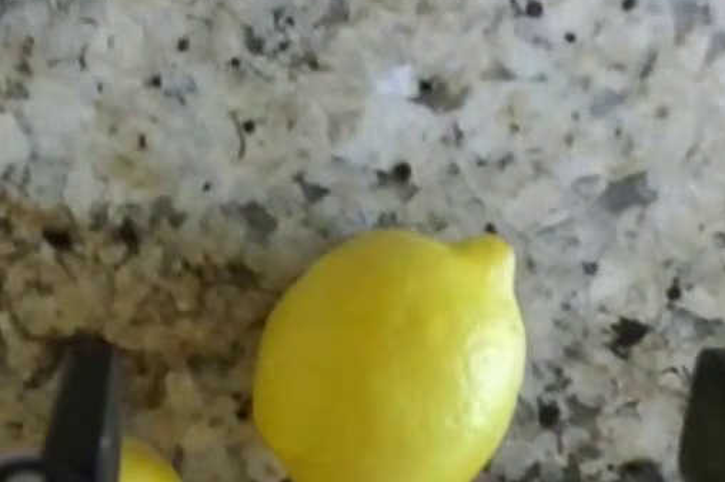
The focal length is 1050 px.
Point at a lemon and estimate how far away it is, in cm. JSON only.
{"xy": [393, 332], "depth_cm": 22.1}
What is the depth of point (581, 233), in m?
0.26
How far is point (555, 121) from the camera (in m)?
0.25
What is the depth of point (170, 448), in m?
0.28
